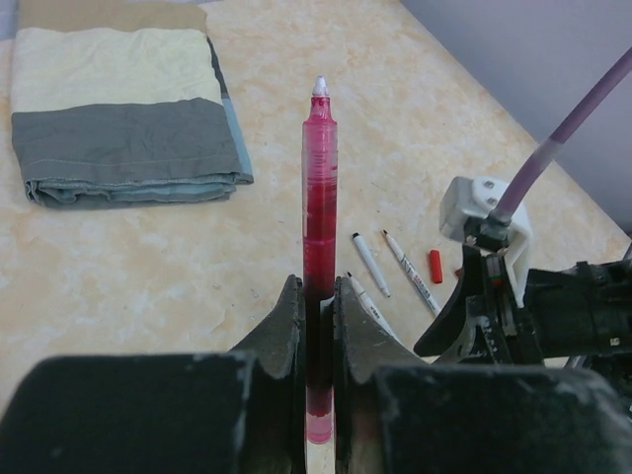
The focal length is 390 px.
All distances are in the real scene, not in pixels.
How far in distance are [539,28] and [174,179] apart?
66.3 centimetres

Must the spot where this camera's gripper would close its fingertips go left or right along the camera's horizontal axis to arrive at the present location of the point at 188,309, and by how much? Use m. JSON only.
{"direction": "left", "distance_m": 0.126}

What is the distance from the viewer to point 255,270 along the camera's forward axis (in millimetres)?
404

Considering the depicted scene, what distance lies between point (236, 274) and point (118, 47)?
0.290m

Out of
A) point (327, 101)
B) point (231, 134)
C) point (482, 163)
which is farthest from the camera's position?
point (482, 163)

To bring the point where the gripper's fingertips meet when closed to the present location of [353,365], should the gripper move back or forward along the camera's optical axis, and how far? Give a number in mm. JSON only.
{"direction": "back", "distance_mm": 80}

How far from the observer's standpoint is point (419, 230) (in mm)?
507

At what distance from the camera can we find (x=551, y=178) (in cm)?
66.5

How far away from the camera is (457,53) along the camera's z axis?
77.0 centimetres

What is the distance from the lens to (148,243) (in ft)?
1.239

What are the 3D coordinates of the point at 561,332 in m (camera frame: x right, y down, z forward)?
(0.149, 0.059, 0.236)

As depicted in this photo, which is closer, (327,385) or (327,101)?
(327,101)

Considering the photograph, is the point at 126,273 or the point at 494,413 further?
the point at 126,273

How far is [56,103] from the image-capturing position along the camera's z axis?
1.261 feet

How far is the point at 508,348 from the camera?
234 mm

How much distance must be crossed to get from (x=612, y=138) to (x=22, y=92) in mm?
855

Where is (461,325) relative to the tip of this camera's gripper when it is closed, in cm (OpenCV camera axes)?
(11.0, 5.0, 15.4)

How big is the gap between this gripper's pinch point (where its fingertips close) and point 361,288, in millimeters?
288

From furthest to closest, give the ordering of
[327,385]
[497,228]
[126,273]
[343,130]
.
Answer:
[343,130], [126,273], [497,228], [327,385]

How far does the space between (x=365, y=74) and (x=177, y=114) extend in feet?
1.080

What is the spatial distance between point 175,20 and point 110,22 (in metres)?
0.072

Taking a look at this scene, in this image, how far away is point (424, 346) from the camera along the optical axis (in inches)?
12.92

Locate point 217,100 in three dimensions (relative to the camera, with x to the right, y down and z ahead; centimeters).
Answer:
(-11.7, -15.6, 43.6)

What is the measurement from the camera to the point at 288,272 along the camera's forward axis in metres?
0.417

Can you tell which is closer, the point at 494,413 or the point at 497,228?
the point at 494,413

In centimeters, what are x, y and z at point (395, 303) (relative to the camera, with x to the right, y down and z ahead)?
(8.6, 7.6, 44.6)

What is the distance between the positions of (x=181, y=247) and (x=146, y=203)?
5.9 cm
